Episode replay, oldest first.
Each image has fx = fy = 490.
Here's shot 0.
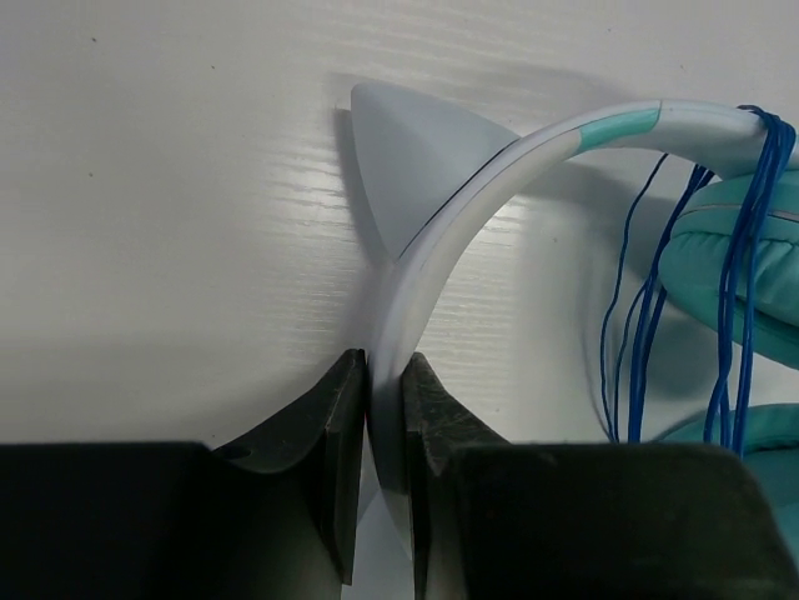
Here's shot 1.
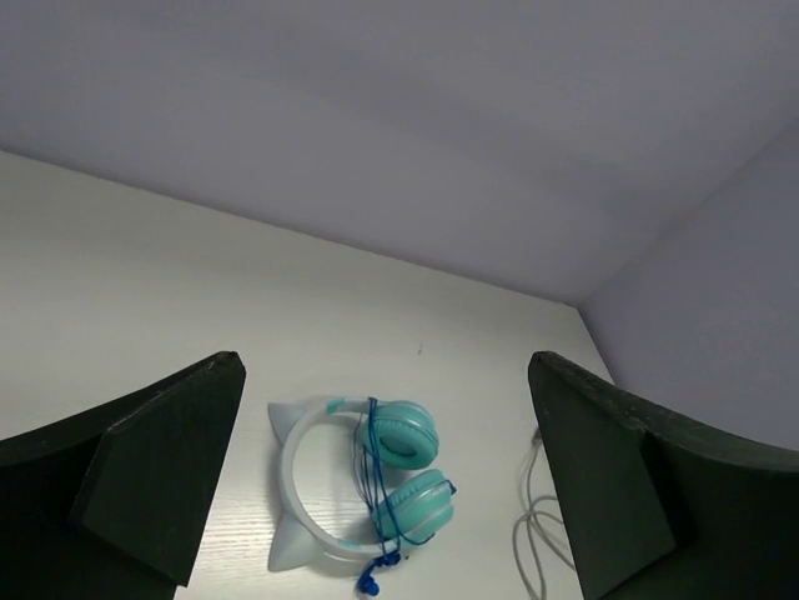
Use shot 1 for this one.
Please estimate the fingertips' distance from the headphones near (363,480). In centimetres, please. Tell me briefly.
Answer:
Something like 43.3 cm.
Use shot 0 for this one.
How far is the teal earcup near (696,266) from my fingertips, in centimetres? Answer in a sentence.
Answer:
The teal earcup near (696,266) is 9.5 cm away.
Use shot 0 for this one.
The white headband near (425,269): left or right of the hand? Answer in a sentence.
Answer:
I'd say right.
